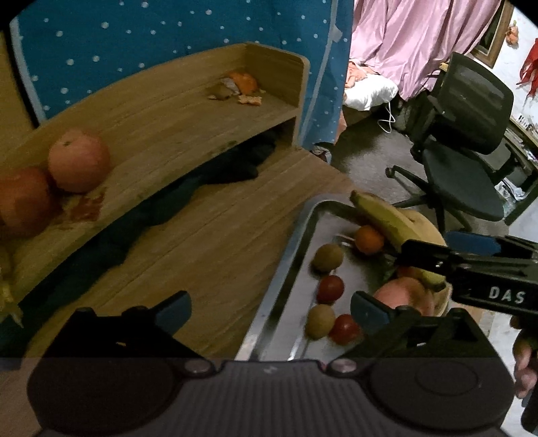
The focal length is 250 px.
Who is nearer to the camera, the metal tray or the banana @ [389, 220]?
The nearer one is the banana.
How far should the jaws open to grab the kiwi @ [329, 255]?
Close to 3.3 centimetres.
